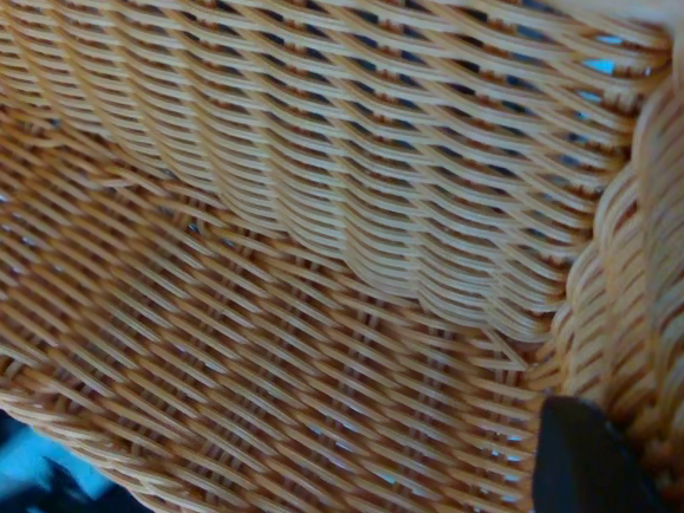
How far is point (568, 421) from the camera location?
11.3 centimetres

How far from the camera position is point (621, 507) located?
0.301 feet

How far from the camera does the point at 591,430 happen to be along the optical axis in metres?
0.11

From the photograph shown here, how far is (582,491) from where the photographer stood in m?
0.10

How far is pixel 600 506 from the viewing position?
9.2cm

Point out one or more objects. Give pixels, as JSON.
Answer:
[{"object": "brown basket", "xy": [290, 236]}]
